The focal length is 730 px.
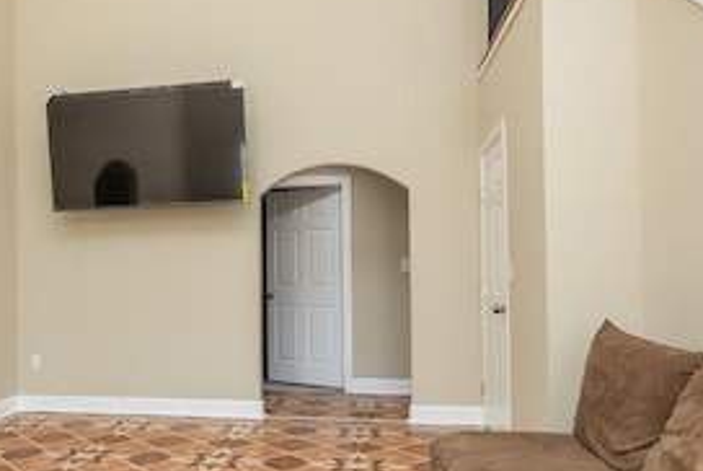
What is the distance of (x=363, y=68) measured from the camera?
5.67 meters

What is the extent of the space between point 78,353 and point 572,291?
3.95 meters

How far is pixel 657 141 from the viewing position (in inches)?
125

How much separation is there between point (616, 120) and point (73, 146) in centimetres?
389

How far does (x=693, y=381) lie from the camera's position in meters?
2.23

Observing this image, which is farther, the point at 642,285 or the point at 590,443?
the point at 642,285

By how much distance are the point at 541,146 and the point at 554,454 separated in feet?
4.65

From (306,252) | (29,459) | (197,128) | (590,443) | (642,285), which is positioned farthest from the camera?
(306,252)

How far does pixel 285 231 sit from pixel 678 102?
192 inches

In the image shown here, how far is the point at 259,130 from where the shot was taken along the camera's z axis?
5649mm

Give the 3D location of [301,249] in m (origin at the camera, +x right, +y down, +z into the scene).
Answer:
(-0.56, 0.15, 7.36)

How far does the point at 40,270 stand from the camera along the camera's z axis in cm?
564

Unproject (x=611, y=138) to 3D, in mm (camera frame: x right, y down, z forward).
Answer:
(1080, -410, 3380)

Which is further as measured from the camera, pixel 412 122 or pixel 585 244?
pixel 412 122

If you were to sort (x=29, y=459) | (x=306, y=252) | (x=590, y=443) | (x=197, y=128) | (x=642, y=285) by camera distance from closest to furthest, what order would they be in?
(x=590, y=443) < (x=642, y=285) < (x=29, y=459) < (x=197, y=128) < (x=306, y=252)

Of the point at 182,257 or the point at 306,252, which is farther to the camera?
the point at 306,252

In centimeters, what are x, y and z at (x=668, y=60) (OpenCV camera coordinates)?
(118, -67, 308)

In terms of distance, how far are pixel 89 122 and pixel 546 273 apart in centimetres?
371

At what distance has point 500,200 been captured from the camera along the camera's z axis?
4622mm

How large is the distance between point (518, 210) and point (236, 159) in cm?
223

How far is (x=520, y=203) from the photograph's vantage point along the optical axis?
3.94 m

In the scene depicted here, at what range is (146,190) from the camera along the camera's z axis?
17.7 ft

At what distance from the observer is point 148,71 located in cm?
570
